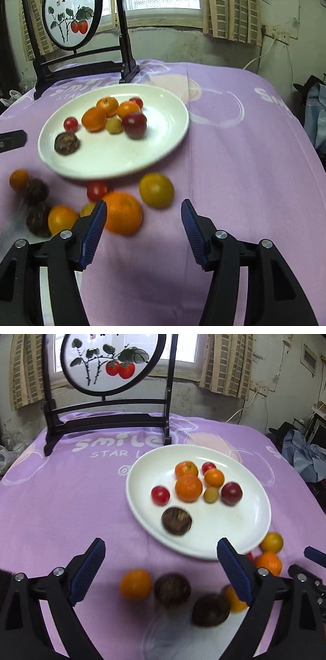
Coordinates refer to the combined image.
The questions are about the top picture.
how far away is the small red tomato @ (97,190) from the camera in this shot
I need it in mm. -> 177mm
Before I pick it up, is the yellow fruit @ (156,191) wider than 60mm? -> no
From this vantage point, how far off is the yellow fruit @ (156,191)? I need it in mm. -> 165mm
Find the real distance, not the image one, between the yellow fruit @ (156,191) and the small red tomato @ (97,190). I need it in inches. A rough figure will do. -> 3in
